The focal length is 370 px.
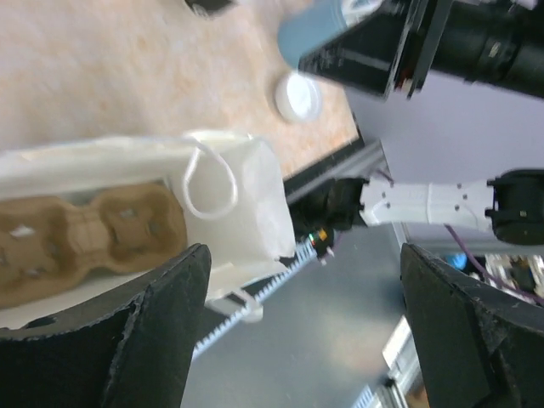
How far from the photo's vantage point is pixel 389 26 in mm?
256

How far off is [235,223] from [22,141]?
28.0 centimetres

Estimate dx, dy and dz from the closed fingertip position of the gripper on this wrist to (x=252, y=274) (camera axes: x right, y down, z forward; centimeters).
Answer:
(-3.0, 4.2, 17.2)

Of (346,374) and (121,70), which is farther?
(346,374)

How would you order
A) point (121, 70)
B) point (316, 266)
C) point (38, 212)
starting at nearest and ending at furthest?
point (38, 212) < point (121, 70) < point (316, 266)

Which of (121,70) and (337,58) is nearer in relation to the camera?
(337,58)

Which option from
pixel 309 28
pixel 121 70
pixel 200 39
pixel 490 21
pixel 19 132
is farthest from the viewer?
pixel 309 28

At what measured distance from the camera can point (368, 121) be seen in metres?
0.904

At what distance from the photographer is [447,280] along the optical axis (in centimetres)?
9.8

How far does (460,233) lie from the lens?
826mm

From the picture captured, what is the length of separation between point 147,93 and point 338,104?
434mm

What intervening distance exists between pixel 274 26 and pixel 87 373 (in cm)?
73.8

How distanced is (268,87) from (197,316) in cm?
60.7

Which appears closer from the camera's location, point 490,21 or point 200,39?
point 490,21

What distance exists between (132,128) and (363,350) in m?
0.646

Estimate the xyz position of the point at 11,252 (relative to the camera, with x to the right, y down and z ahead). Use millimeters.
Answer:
(-266, 50, 398)

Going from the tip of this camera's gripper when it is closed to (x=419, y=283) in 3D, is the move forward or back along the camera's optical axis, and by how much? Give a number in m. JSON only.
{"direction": "back", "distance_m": 0.029}

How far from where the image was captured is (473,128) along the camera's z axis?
0.741 meters

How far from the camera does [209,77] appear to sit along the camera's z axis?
1.989ft

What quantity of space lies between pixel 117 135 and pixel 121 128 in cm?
1.2

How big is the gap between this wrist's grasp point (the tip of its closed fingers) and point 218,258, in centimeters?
24.7

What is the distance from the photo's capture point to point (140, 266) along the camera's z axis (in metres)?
0.455

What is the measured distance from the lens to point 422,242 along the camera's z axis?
0.915 metres

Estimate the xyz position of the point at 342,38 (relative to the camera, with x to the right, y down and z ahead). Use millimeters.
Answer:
(55, -126, 276)

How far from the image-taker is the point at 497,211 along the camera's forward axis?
0.464m

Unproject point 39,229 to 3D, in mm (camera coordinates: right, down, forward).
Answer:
(-249, 27, 415)

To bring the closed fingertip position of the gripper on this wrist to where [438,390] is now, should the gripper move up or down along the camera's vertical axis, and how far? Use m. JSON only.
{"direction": "down", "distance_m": 0.035}
